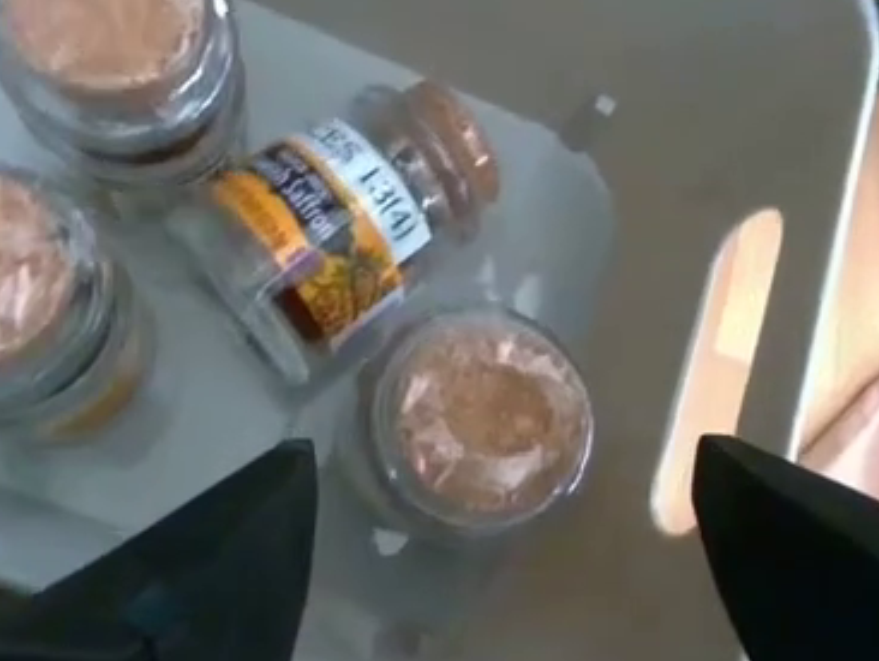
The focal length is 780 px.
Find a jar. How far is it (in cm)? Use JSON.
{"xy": [320, 227], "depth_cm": 13.9}
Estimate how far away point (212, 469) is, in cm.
16.7
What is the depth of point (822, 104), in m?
0.129
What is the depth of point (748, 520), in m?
0.091
